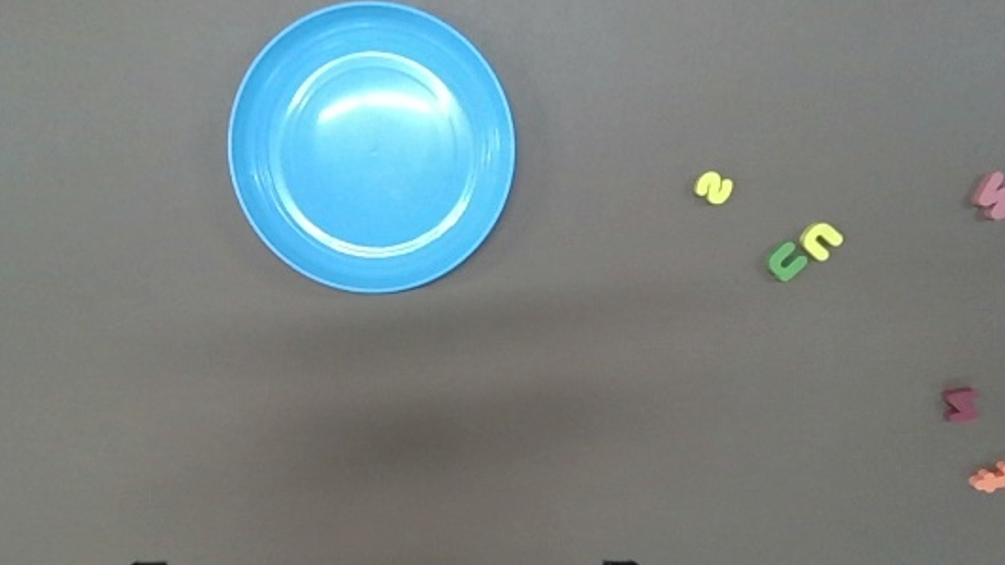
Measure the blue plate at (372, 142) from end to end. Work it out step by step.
True span ≈ 19.7 cm
Endpoints: (371, 2), (371, 290)
Span in the image = 290 - 2 = 288 px
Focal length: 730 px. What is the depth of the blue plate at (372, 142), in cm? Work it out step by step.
Distance from the camera = focal length · true span / span in the image = 730 · 19.7 / 288 = 49.9 cm
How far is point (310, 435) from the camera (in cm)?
56.7
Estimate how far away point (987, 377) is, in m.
0.554
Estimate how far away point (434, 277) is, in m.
0.521
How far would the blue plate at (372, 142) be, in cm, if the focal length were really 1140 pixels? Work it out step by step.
Distance from the camera = focal length · true span / span in the image = 1140 · 19.7 / 288 = 78.0 cm
